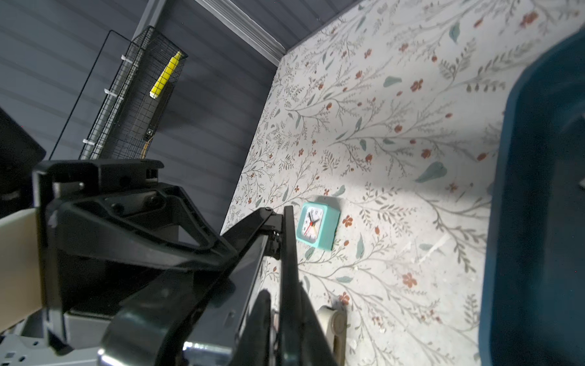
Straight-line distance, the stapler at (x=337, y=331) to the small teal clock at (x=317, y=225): 12.6 centimetres.
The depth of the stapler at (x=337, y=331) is 26.7 centimetres.
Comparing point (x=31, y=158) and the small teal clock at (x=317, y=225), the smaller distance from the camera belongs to point (x=31, y=158).
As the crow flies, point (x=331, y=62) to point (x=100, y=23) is 57.3 centimetres.
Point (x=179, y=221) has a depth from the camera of 13.8 centimetres.
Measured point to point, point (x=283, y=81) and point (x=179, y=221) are 61.8 centimetres apart.
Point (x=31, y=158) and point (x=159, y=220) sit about 10.3 centimetres from each other.
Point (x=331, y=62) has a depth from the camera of 48.8 centimetres.
